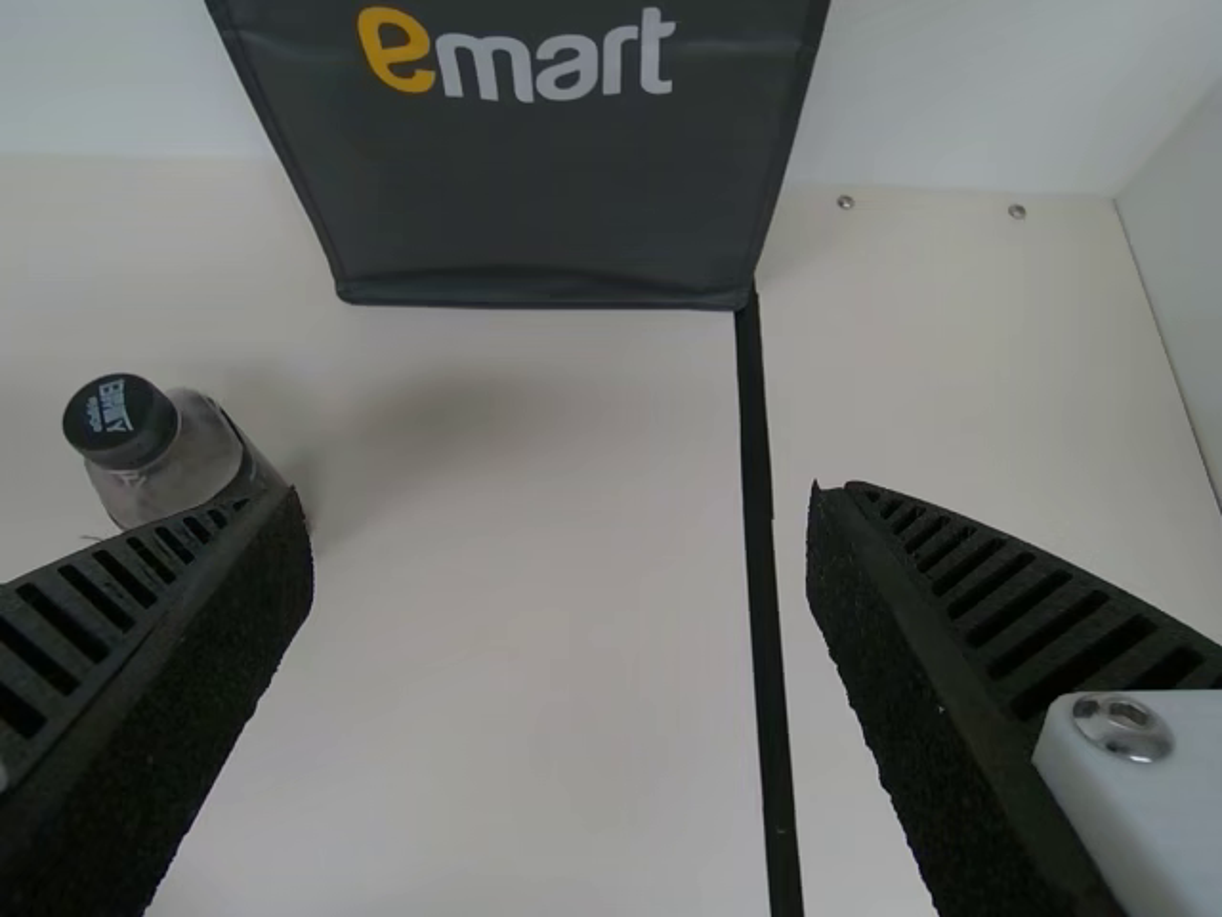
To shift the view from the screw near (x=1117, y=725) toward the cap near (x=121, y=421), should the camera pan left or right?
Answer: left
To push the cap near (x=121, y=421) off the farther of the photo's left and right edges, which side of it do I poke, left or right?
Answer: left
Which appears later when sweeping across the photo from right to left, the screw near (x=1117, y=725) or the bottle near (x=163, y=453)?
Answer: the bottle
If claim one is that the screw near (x=1117, y=725) is narrower than the cap near (x=121, y=421) and claim two is that the screw near (x=1117, y=725) is wider than the cap near (x=121, y=421), which is mistaken, claim two or claim one?
Answer: claim two
